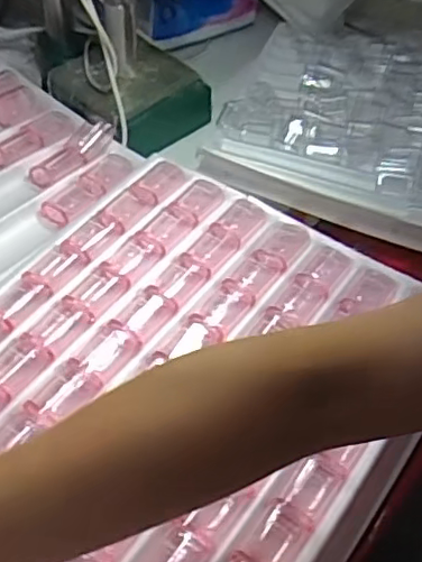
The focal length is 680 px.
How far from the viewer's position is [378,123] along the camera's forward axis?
0.675m

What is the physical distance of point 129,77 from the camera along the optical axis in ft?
2.320

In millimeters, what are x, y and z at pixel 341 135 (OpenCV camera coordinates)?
(126, -140, 664)

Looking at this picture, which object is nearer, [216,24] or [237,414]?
[237,414]

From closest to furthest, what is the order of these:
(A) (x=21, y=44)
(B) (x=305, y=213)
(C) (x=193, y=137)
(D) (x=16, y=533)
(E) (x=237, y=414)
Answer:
(D) (x=16, y=533)
(E) (x=237, y=414)
(B) (x=305, y=213)
(C) (x=193, y=137)
(A) (x=21, y=44)

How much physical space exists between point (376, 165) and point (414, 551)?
0.346 m

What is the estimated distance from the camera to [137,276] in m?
0.538

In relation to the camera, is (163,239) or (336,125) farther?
(336,125)

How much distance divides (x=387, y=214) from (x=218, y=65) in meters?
0.365

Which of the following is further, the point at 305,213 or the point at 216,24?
the point at 216,24

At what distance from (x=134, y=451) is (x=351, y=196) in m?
0.403

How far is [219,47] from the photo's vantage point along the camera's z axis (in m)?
0.855

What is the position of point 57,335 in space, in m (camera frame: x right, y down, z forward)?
(-0.112, 0.041, 0.498)

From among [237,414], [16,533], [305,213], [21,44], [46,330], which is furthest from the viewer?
[21,44]

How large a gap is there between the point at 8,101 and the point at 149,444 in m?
0.498

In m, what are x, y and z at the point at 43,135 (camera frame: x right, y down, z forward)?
(-0.159, -0.137, 0.661)

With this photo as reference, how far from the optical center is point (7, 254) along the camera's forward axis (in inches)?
22.52

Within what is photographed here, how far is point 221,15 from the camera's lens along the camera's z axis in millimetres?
828

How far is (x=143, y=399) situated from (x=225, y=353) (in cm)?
4.2

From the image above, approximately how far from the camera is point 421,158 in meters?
0.639

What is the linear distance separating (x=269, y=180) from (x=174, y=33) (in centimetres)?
29.5

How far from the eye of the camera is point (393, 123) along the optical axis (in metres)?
0.677

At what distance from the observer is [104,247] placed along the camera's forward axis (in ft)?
1.834
